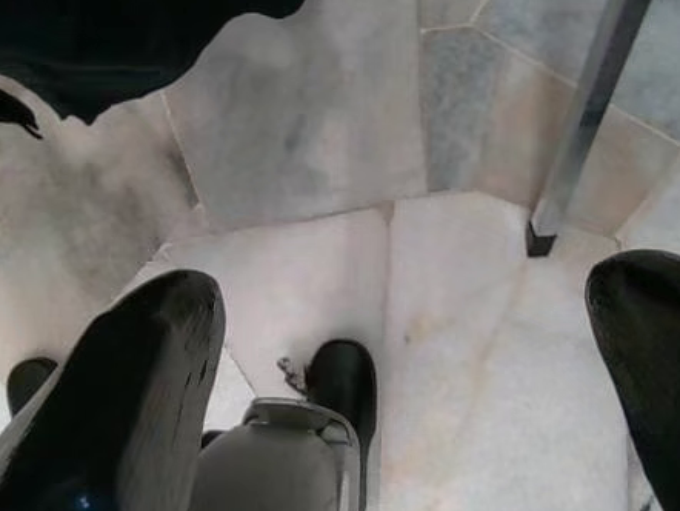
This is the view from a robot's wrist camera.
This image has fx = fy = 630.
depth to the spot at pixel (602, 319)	9.9cm
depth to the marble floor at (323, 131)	63.2cm
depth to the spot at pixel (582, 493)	61.2cm
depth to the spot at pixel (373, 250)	62.8cm
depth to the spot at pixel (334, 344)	61.5cm
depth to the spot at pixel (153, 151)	63.6cm
